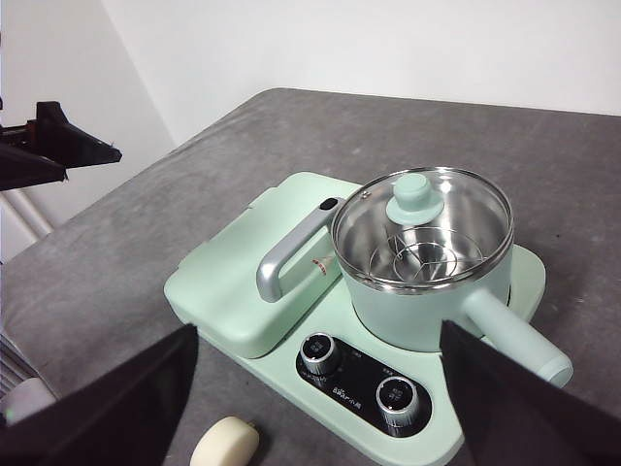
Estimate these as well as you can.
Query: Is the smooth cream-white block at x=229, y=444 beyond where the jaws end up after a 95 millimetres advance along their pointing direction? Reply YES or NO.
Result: YES
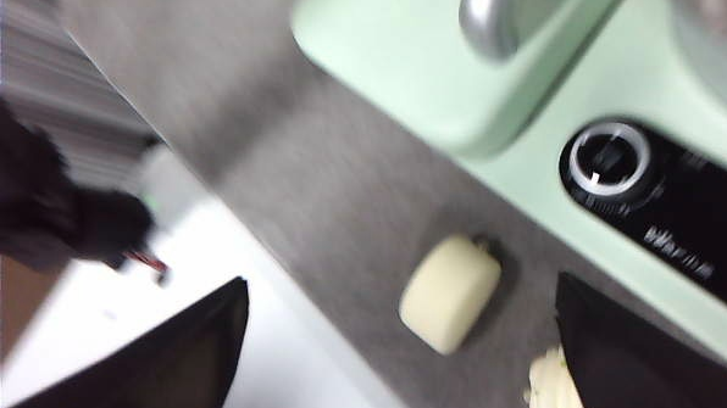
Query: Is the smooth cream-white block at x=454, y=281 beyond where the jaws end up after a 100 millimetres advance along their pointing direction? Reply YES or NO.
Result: YES
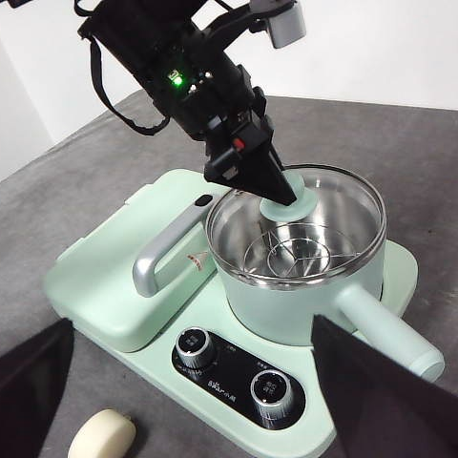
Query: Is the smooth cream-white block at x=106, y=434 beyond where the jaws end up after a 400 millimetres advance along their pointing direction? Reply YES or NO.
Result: NO
